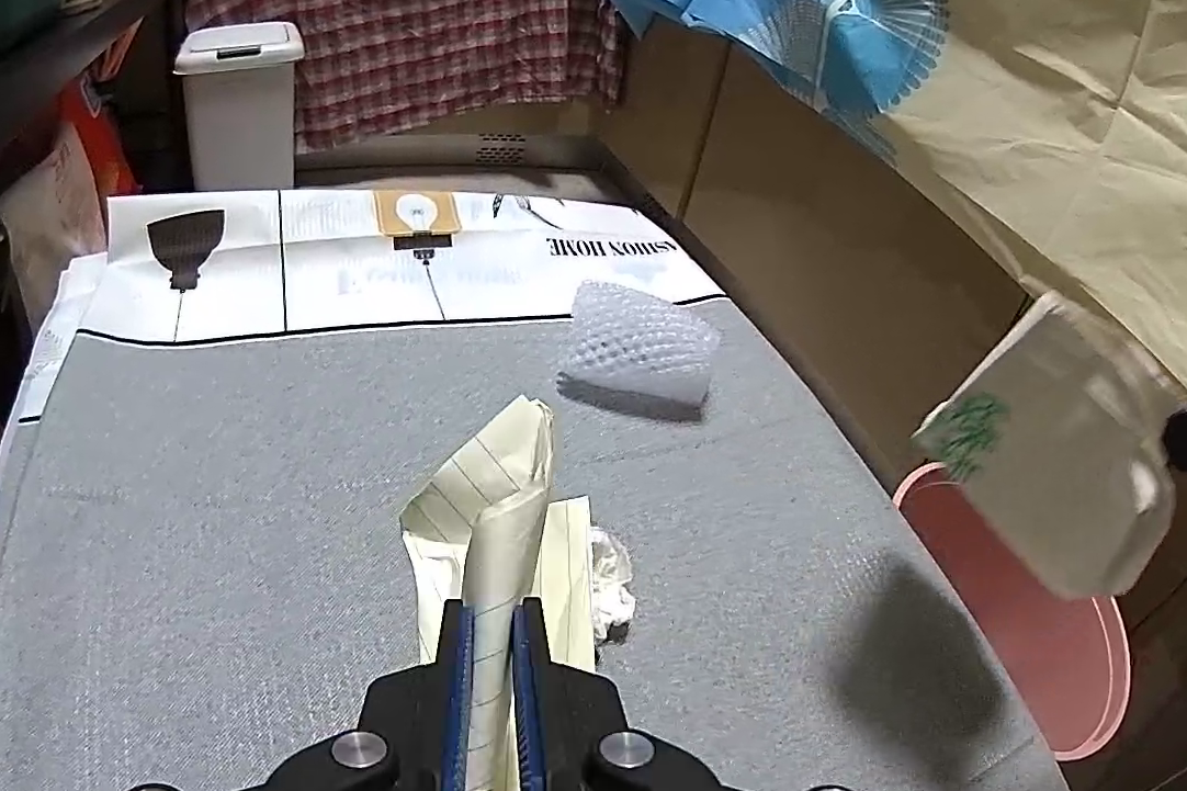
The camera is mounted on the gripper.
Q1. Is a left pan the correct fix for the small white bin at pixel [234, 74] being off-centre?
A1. yes

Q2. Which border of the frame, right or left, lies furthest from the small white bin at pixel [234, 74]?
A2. right

